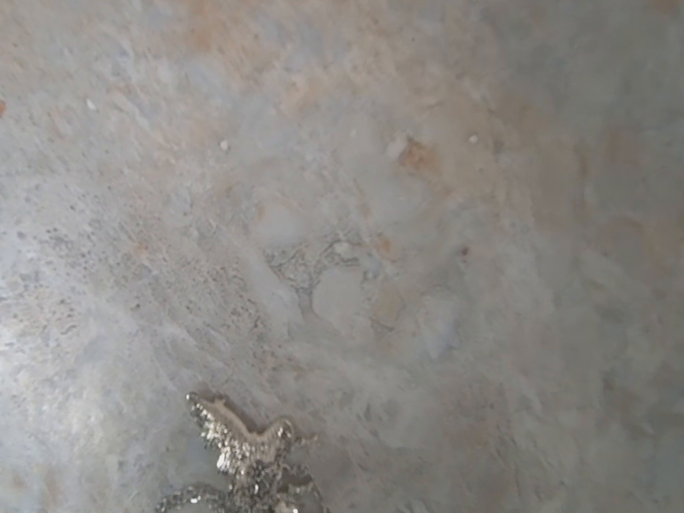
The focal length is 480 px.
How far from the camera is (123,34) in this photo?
9.5 cm

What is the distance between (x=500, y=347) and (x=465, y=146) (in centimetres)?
4.3

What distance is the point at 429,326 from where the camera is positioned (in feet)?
0.38

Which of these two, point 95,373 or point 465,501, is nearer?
point 95,373

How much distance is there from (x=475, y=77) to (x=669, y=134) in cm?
4.6

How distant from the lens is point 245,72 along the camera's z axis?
4.02 inches

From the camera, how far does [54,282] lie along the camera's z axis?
9.5 cm

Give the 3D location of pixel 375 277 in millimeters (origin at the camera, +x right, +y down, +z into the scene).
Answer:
(6, 5, 112)

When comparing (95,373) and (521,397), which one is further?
(521,397)

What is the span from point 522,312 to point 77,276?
101 millimetres

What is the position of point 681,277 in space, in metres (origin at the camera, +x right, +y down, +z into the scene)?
(0.076, 0.005, 0.129)

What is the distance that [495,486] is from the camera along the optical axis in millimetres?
123

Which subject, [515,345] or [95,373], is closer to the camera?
[95,373]

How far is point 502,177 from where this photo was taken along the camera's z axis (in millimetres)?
117

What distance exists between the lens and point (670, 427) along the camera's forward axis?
0.13 metres

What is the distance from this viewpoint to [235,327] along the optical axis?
0.344 feet

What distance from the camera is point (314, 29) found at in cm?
10.5

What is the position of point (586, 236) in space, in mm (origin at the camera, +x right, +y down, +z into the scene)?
(53, -4, 123)

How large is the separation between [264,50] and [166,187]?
1.35 inches

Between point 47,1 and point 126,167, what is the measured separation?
0.115 feet

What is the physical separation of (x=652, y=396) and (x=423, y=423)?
2.16 inches
